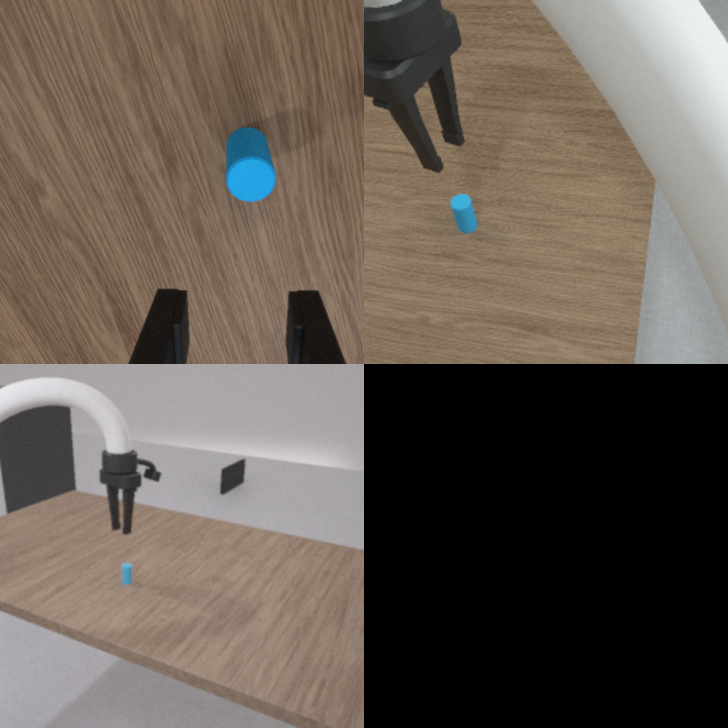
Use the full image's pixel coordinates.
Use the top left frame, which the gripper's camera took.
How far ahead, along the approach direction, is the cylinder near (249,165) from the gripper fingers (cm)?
8.3 cm
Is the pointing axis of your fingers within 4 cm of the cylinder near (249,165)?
yes
